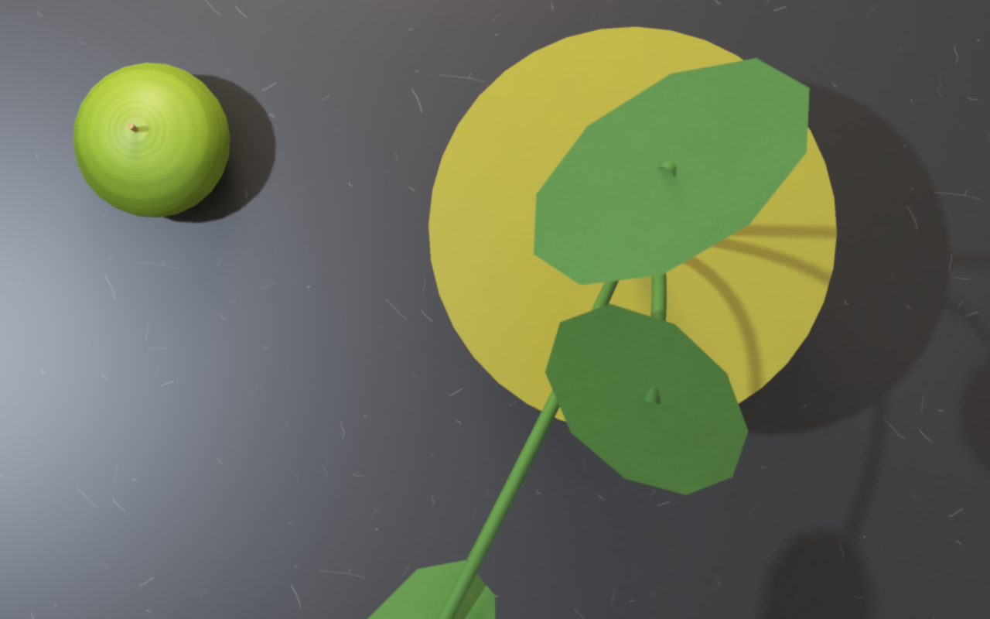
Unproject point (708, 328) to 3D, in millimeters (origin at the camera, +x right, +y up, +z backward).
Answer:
(78, -7, -598)

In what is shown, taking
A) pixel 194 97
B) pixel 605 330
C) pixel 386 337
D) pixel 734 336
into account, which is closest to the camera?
pixel 605 330

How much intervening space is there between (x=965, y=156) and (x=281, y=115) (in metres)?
0.307

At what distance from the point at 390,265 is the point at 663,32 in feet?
0.621

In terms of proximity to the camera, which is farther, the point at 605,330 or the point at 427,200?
the point at 427,200

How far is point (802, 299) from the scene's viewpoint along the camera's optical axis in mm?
598

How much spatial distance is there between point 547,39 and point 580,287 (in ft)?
0.590

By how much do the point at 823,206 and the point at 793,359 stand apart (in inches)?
5.70

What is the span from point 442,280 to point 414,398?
14.2 centimetres

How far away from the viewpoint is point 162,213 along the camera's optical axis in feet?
2.302

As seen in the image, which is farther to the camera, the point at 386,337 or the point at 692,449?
the point at 386,337

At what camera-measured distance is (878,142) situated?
735 millimetres

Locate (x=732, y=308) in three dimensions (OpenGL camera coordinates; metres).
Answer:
(0.087, 0.000, -0.599)

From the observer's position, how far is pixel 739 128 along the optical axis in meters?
0.346

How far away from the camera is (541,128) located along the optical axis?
0.602 m

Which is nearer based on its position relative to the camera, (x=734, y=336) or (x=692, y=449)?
(x=692, y=449)

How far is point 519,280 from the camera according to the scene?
600 millimetres

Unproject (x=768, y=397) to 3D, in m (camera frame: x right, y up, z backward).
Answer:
(0.121, -0.039, -0.731)

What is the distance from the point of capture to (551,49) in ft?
1.981

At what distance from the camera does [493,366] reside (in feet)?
1.964

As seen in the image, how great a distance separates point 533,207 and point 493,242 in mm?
19

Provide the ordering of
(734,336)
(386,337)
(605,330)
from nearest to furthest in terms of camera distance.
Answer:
(605,330)
(734,336)
(386,337)

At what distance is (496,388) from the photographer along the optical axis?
0.732 meters
